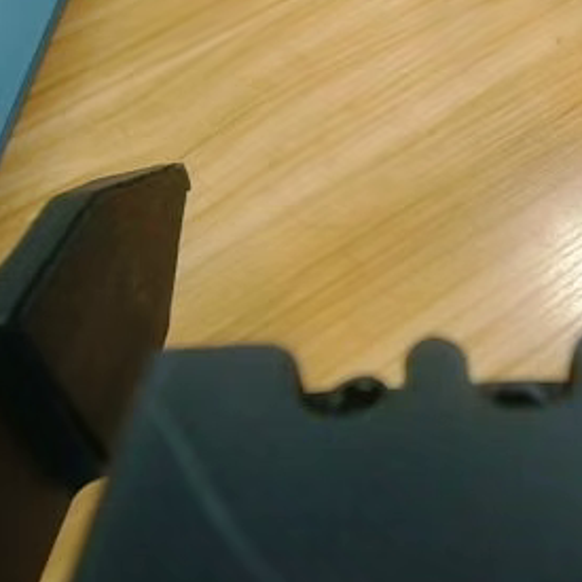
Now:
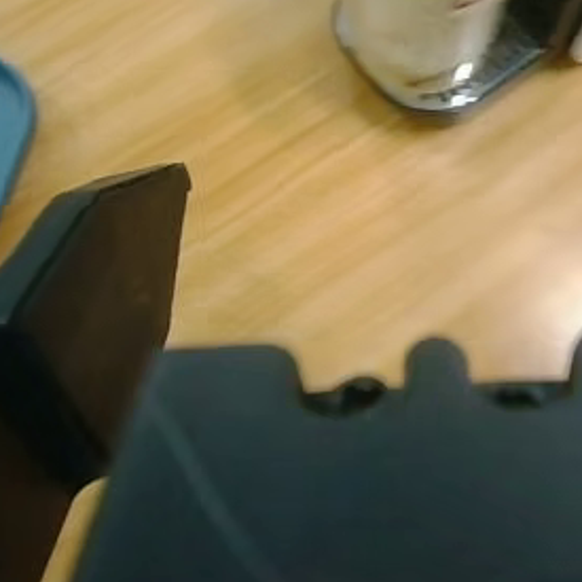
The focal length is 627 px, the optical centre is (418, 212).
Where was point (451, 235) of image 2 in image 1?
[473, 33]
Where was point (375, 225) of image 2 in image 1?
[405, 18]
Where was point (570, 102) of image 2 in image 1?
out of view
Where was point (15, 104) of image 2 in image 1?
out of view
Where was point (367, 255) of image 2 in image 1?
[396, 42]
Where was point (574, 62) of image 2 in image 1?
out of view
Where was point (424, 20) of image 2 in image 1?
out of view
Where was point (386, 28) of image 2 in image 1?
out of view
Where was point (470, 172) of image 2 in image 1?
out of view
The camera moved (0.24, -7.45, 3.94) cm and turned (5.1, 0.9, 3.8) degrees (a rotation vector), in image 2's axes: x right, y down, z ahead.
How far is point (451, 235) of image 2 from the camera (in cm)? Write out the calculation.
Match in image 1: (473, 33)
Lens distortion: small
Without the rotation = (473, 33) rotated by (-5.1, -0.9, -3.8) degrees = (452, 89)
Parallax in y = 89 - 235 = -146 px
Pixels from centre = 89 - 212 = -123 px
Depth = (focal length * move down - pixels from centre * move ahead) / parallax = (627 * (-7.45) - (-123) * 3.94) / (-146) = (-4671.15 - (-484.62)) / (-146) = -4186.53 / (-146) = 28.7 cm
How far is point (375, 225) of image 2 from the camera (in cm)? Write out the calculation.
Match in image 1: (405, 18)
Lens distortion: small
Without the rotation = (405, 18) rotated by (-5.1, -0.9, -3.8) degrees = (385, 79)
Parallax in y = 79 - 225 = -146 px
Pixels from centre = 79 - 212 = -133 px
Depth = (focal length * move down - pixels from centre * move ahead) / parallax = (627 * (-7.45) - (-133) * 3.94) / (-146) = (-4671.15 - (-524.02)) / (-146) = -4147.13 / (-146) = 28.4 cm
